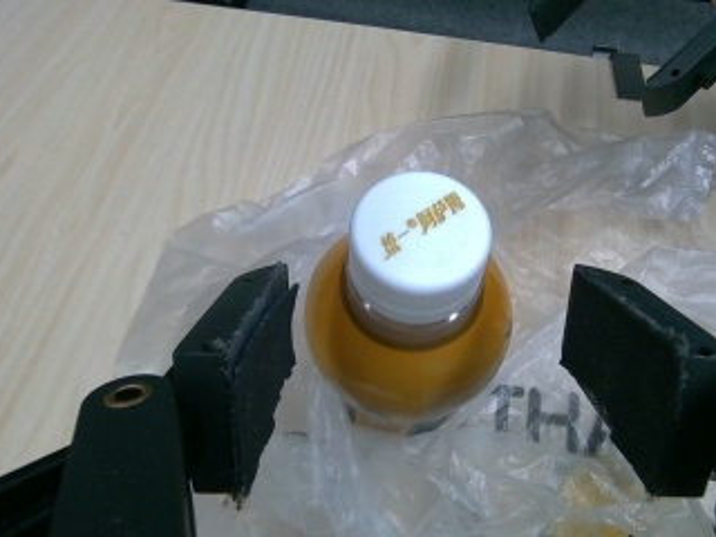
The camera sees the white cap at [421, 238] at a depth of 3.7 inches.
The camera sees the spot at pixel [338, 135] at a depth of 12.8 inches.
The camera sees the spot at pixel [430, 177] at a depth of 4.0 inches.
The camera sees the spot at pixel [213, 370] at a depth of 2.7 inches.
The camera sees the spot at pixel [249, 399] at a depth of 3.0 inches.
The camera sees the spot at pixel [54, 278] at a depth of 11.2 inches.
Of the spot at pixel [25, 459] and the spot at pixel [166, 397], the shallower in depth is the spot at pixel [166, 397].
